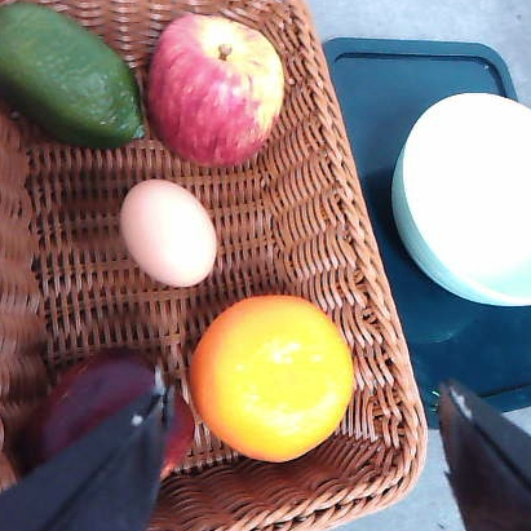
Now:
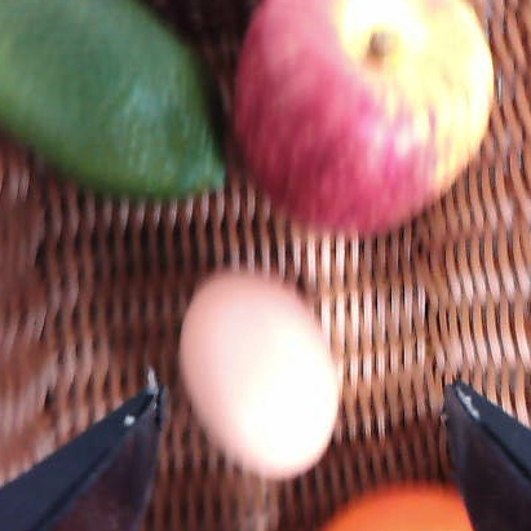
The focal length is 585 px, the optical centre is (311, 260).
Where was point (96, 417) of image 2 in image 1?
[65, 280]
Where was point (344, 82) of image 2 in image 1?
[206, 62]
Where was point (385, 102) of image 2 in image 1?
[226, 73]
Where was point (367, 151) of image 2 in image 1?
[219, 94]
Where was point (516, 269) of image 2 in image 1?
[313, 180]
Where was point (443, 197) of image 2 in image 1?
[274, 154]
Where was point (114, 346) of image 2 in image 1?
[75, 239]
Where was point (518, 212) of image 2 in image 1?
[311, 148]
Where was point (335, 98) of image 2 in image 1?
[202, 69]
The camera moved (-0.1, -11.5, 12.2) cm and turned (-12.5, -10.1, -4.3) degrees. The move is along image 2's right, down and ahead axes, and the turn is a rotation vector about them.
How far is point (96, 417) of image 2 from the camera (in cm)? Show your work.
Same point in image 1: (65, 280)
Lens distortion: small
Without the rotation = (65, 280) rotated by (12.5, 10.1, 4.3) degrees = (180, 139)
Shift in y = 139 - 417 = -278 px
Pixels from centre = 139 - 260 = -121 px
Depth = (focal length * move down - pixels from centre * move ahead) / shift = (585 * (-11.5) - (-121) * 12.2) / (-278) = (-6727.5 - (-1476.2)) / (-278) = -5251.3 / (-278) = 18.9 cm
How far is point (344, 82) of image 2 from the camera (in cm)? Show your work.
Same point in image 1: (206, 62)
Lens distortion: small
Without the rotation = (206, 62) rotated by (12.5, 10.1, 4.3) degrees = (327, -94)
Shift in y = -94 - 82 = -176 px
Pixels from centre = -94 - 260 = -354 px
Depth = (focal length * move down - pixels from centre * move ahead) / shift = (585 * (-11.5) - (-354) * 12.2) / (-176) = (-6727.5 - (-4318.8)) / (-176) = -2408.7 / (-176) = 13.7 cm
